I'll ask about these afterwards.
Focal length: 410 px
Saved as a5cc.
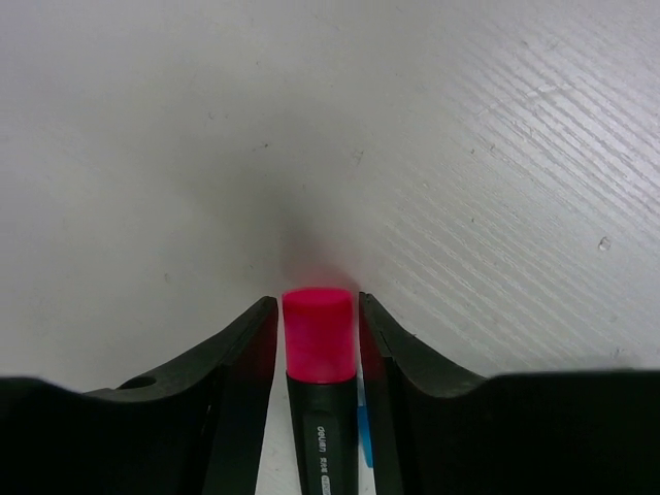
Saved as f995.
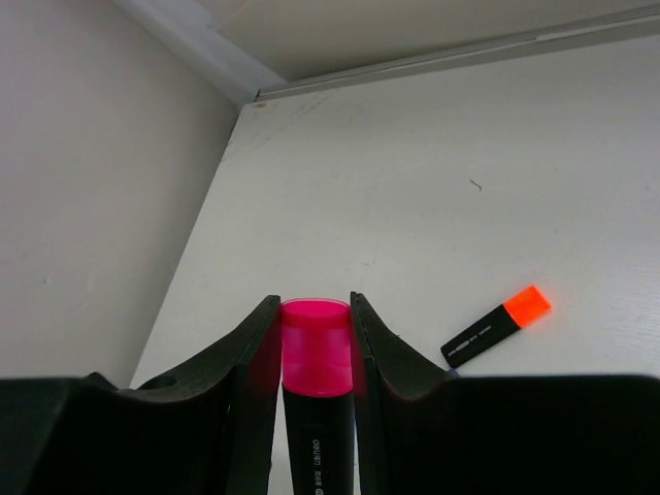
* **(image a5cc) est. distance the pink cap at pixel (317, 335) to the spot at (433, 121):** 85 millimeters
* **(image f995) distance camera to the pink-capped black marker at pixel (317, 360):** 145 millimeters
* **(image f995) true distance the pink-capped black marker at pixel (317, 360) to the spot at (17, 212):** 642 millimeters
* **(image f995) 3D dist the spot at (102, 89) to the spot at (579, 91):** 687 millimeters
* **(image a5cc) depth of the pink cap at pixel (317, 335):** 147 millimeters
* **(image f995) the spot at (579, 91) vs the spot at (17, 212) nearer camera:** the spot at (579, 91)
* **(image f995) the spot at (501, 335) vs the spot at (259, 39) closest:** the spot at (501, 335)
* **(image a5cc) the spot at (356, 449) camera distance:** 167 millimeters
